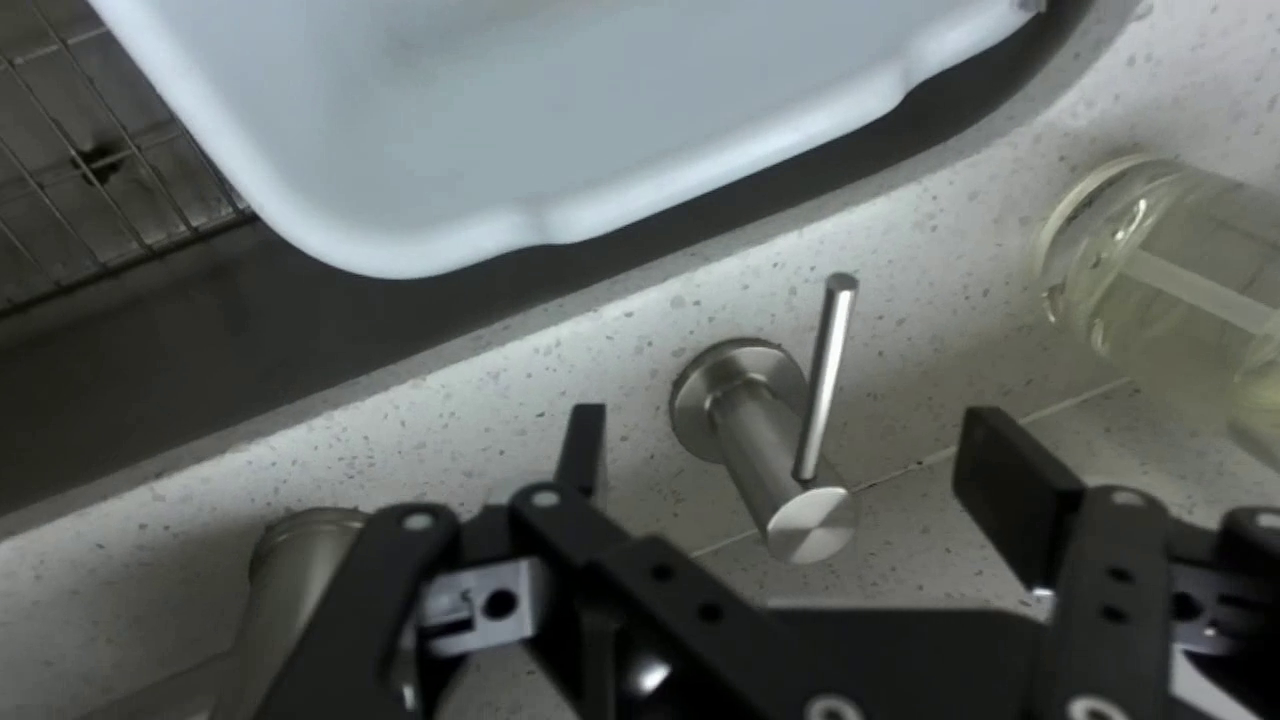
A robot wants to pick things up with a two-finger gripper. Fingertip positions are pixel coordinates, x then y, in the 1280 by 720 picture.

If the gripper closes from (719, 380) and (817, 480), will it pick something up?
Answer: No

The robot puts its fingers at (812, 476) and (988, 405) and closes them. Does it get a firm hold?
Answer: No

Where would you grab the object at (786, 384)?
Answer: [[685, 457], [855, 410]]

